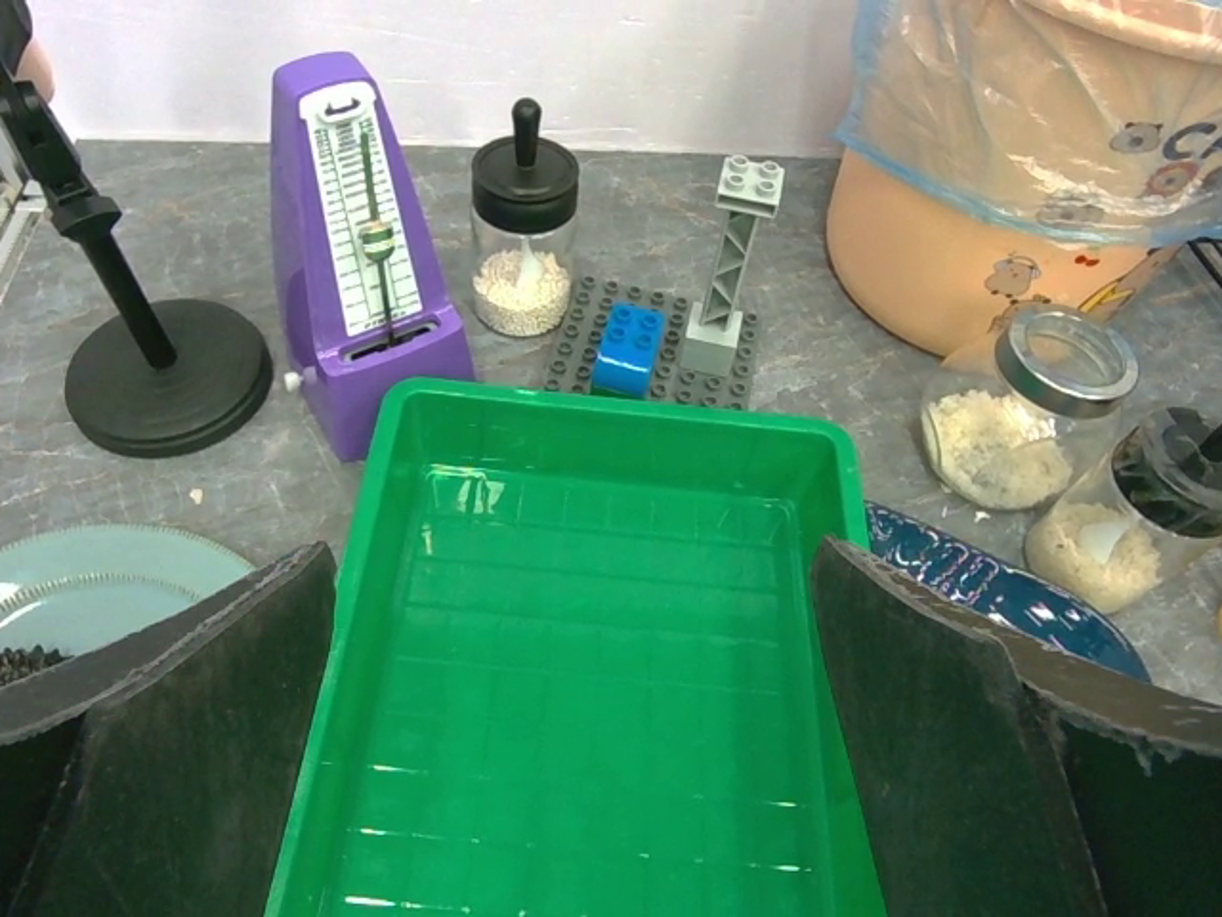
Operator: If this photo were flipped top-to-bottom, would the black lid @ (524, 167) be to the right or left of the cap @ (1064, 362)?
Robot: Left
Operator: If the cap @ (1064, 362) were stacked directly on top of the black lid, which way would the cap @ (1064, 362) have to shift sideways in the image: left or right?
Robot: Left
